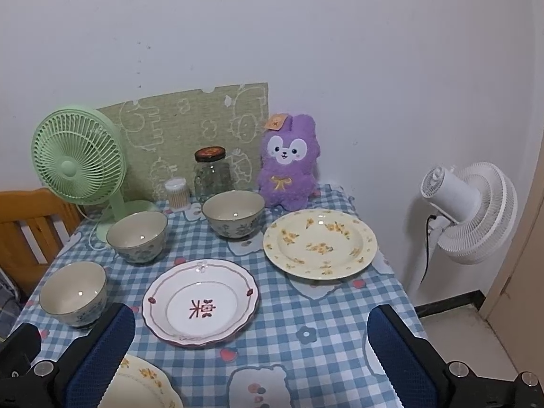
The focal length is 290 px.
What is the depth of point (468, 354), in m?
0.933
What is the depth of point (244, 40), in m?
0.567
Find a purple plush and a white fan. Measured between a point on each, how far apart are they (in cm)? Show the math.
Purple plush: pixel (290, 150), depth ≈ 62.6 cm
White fan: pixel (475, 200), depth ≈ 58.5 cm
Gap across the image ≈ 49.7 cm
Depth gap = 62.6 - 58.5 = 4.1 cm
Straight-line distance = √(gap across the image² + depth gap²) = √(49.7² + 4.1²) = 49.9 cm
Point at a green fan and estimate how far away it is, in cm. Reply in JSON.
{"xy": [77, 152], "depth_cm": 45.7}
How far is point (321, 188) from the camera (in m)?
0.740
